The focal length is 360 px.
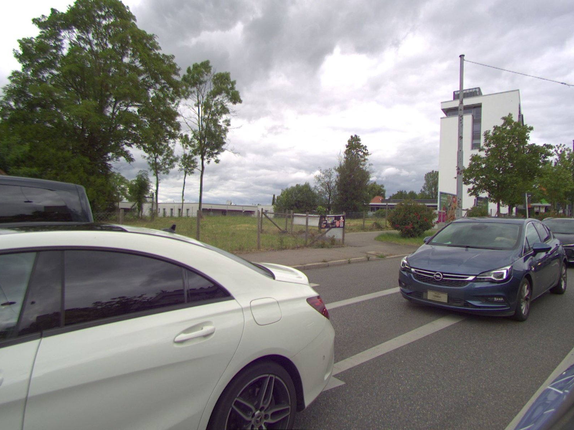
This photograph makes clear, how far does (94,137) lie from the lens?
83.5 ft

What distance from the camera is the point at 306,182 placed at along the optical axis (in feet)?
189

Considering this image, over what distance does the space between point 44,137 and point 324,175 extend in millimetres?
44597

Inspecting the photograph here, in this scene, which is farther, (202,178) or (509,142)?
(202,178)

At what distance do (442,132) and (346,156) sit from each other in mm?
24613

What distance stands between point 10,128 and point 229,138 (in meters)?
17.7

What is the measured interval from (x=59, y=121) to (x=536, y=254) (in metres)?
24.1

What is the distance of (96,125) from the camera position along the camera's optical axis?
22100mm

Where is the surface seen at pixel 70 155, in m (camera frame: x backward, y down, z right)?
(-21.48, -3.56, -13.37)

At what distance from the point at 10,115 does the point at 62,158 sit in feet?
14.4

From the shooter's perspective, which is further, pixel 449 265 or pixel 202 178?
pixel 202 178

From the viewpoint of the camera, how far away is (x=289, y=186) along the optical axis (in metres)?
56.4

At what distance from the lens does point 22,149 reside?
19071 mm

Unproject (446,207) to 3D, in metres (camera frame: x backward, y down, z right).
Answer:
(-33.08, -0.66, 14.54)

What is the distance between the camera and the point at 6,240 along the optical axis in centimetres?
148

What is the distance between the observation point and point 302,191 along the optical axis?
55819 mm

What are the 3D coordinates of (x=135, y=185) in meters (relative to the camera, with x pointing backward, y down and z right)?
(-26.51, -2.12, -11.44)

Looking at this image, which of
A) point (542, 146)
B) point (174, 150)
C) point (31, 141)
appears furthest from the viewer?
point (174, 150)

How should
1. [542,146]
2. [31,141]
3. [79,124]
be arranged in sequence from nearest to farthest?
[31,141], [79,124], [542,146]

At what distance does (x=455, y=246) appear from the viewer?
18.9 feet

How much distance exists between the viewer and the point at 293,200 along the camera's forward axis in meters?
55.2

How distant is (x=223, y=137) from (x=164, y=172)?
1080 cm
